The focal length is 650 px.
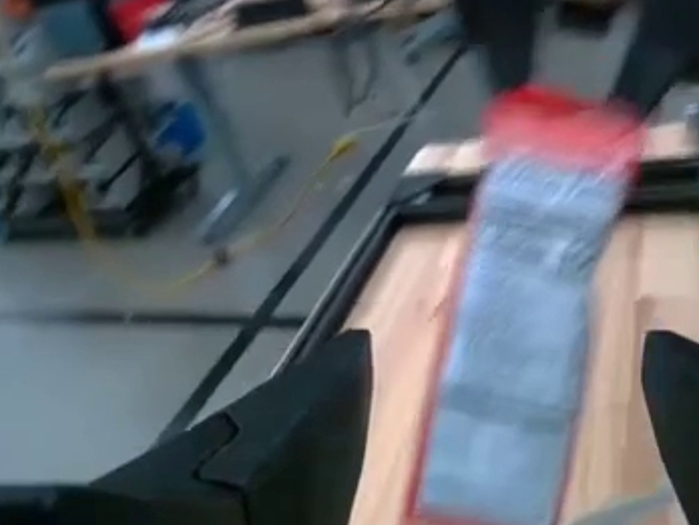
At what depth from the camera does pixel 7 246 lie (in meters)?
3.399

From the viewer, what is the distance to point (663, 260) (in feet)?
1.667

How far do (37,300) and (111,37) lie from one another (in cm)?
109.8

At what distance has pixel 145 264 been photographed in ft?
9.193

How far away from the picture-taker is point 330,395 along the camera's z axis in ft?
0.275

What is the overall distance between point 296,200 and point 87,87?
3.102 ft

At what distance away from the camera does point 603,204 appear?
0.148 m

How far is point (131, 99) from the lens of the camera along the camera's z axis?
118.59 inches

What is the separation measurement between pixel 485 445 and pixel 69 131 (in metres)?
2.932

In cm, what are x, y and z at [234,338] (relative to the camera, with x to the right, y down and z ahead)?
(-35.8, 24.3, 216.9)

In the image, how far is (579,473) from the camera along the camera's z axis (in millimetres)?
380

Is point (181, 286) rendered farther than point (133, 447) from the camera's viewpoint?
Yes

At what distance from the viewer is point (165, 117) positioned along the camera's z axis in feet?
11.194

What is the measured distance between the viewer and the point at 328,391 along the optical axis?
0.084 m

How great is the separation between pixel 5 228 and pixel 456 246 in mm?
3257

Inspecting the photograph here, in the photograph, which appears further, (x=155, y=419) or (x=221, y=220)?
(x=221, y=220)

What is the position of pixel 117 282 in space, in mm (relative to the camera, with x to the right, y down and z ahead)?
(-898, 77, 2740)

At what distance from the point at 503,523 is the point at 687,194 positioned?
0.487 meters

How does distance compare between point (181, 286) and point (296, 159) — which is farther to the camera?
point (296, 159)

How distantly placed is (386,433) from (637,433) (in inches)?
6.74

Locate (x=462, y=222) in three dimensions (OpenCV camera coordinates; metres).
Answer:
(0.117, -0.041, 0.656)

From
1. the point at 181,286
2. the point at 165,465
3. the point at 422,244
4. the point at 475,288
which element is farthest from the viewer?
the point at 181,286

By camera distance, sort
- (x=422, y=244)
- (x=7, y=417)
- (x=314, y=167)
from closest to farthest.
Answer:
(x=422, y=244) → (x=7, y=417) → (x=314, y=167)
